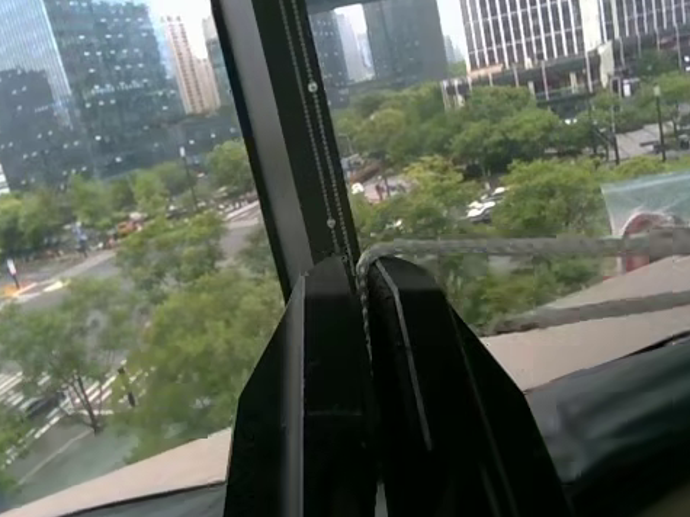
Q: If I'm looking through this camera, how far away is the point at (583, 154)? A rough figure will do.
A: around 103 centimetres
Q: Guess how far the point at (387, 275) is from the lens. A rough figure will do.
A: around 9 centimetres
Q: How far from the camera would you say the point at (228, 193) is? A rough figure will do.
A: around 89 centimetres
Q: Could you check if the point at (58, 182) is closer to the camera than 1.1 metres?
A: yep
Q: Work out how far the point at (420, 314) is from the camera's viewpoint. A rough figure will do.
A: around 8 centimetres
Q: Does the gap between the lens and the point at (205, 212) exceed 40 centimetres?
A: yep
